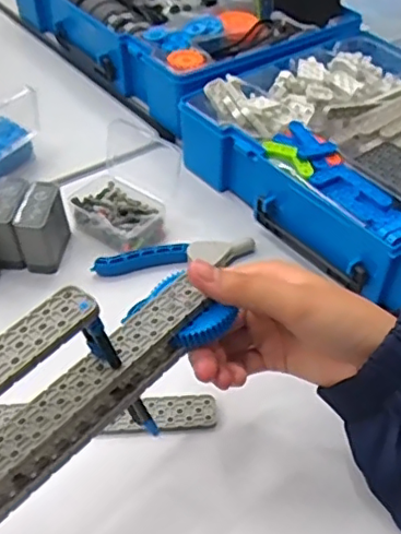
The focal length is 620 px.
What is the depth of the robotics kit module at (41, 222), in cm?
50.1
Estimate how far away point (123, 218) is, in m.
0.524
